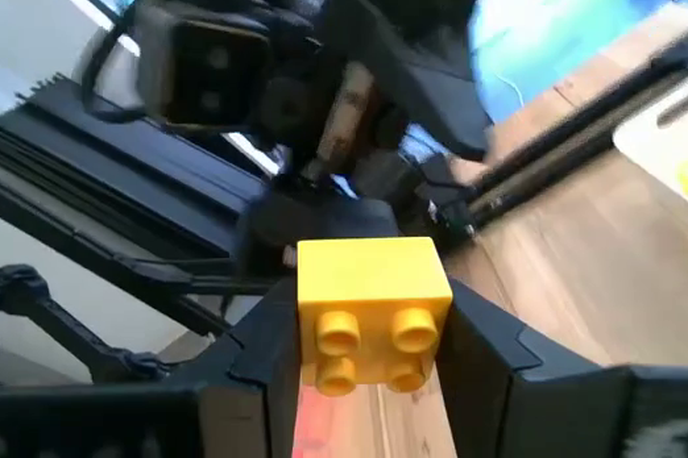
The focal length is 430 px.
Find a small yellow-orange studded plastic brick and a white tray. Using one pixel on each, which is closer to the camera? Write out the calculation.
Small yellow-orange studded plastic brick: at (373, 287), depth ~ 9.2 cm
White tray: at (658, 144), depth ~ 39.5 cm
Compare the depths: 9.2 < 39.5
Closer: small yellow-orange studded plastic brick
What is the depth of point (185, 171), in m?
3.086
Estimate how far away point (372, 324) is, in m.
0.094
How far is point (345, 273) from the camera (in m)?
0.097
